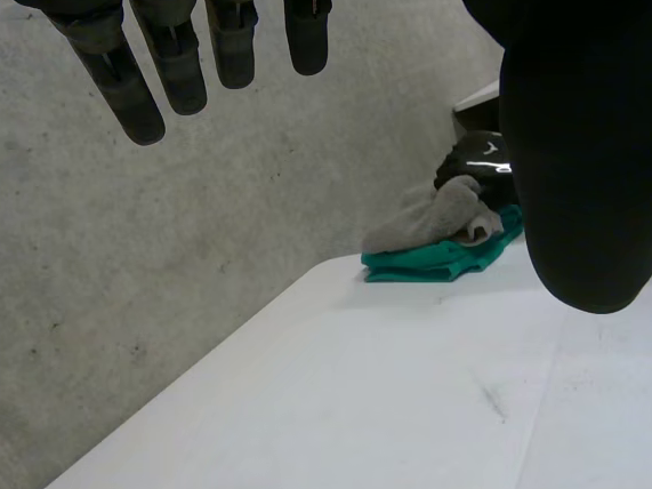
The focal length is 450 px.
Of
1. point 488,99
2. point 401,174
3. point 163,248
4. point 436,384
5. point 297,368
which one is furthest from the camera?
point 488,99

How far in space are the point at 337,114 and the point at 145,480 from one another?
0.907 metres

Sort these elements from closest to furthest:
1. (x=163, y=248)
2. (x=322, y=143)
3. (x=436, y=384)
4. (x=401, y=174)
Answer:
(x=436, y=384), (x=163, y=248), (x=322, y=143), (x=401, y=174)

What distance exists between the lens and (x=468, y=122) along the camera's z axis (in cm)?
174.5

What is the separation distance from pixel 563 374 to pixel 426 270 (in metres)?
0.285

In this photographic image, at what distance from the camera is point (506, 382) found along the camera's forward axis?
379mm

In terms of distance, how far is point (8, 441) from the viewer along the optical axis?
0.531 metres

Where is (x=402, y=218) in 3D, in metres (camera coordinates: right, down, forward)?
(0.111, -0.038, 0.655)

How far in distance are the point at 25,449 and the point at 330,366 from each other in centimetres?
39.0

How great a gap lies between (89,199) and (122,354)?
0.231 meters

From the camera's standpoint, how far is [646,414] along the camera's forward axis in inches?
11.63

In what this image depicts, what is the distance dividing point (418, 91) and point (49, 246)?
1232 millimetres

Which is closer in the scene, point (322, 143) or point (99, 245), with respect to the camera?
point (99, 245)

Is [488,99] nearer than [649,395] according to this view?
No

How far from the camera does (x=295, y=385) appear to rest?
0.520 metres

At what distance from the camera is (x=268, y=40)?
0.984m

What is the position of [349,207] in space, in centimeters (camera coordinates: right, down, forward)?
(5.9, -9.2, 111.3)

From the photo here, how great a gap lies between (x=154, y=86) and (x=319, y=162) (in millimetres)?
411

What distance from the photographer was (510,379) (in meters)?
0.380

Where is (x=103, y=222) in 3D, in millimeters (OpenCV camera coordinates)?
(-329, -33, 656)

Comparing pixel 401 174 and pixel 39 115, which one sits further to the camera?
pixel 401 174

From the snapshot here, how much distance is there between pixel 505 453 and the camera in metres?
0.313

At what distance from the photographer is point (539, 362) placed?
38.5cm
